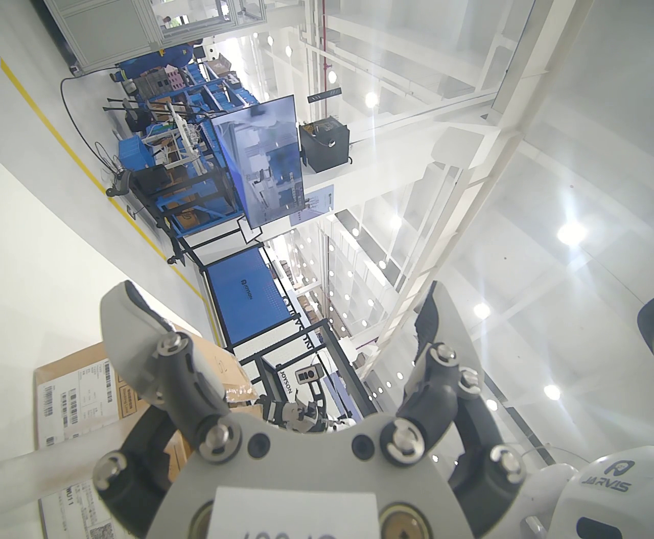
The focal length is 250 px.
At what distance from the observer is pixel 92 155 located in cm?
196.1

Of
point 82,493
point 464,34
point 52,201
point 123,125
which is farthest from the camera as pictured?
point 464,34

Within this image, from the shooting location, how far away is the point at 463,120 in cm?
429.7

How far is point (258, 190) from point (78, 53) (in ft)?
6.702

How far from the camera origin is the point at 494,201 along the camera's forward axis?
5.592 m

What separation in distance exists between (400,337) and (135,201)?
7.719m

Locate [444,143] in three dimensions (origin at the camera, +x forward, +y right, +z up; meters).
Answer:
(4.494, 2.497, 2.462)

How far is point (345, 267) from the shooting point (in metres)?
8.081

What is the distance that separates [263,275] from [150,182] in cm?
194.5

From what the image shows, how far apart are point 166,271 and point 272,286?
1.506 m

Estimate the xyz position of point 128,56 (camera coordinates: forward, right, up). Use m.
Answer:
(2.166, -1.793, 2.117)

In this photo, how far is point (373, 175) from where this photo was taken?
4.292m

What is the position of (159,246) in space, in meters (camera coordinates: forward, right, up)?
(2.677, -1.702, 0.303)

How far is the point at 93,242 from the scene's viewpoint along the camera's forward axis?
1534mm

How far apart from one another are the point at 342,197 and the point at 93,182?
340.1 cm

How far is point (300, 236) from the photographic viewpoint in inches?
291.88

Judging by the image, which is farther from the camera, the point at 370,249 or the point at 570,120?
the point at 370,249

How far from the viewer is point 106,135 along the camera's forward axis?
243.9cm

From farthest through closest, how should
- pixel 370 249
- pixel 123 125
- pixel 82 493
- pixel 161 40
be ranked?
pixel 370 249, pixel 123 125, pixel 161 40, pixel 82 493

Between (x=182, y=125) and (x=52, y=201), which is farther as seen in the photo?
(x=182, y=125)

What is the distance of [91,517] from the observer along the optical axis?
0.199 metres

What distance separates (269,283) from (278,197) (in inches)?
52.18

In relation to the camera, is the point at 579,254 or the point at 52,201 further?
the point at 579,254
